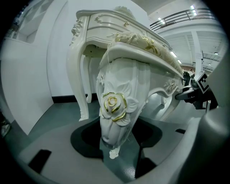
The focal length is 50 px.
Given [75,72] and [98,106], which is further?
[98,106]

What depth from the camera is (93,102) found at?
2.122 ft

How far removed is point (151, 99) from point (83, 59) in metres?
1.01

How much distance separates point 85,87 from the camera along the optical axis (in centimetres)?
63.6

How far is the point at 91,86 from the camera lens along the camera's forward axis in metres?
0.66

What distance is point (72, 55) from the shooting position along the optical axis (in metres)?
0.18

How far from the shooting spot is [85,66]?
0.48m

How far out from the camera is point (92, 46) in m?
0.40

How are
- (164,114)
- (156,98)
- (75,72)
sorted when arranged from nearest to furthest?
1. (75,72)
2. (164,114)
3. (156,98)

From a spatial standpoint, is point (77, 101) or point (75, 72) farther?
point (77, 101)

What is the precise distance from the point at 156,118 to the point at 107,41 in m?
0.73

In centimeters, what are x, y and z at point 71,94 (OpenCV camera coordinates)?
(-59.2, 4.4, 61.3)

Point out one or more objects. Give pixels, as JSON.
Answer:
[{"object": "gold rose", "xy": [114, 110]}]

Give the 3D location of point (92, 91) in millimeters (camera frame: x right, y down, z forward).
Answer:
(-307, 0, 685)

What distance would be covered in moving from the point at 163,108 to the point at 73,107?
1113 millimetres

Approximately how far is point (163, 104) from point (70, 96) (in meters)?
1.27

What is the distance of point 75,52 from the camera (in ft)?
0.58

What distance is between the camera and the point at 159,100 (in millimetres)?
708
